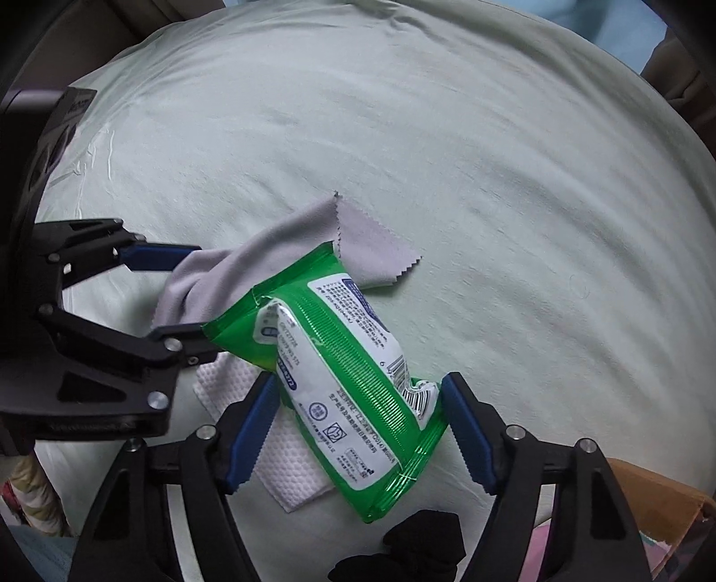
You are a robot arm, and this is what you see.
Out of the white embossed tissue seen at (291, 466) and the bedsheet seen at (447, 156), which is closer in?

white embossed tissue

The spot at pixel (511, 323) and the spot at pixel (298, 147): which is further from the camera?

spot at pixel (298, 147)

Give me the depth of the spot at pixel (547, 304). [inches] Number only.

4.6

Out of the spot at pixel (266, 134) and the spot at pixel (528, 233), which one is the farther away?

spot at pixel (266, 134)

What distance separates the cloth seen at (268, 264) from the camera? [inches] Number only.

5.4

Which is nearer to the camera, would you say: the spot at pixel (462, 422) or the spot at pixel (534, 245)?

spot at pixel (462, 422)

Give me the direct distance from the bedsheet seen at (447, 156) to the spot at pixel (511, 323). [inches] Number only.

4.0

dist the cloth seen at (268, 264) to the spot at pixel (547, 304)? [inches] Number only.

5.8

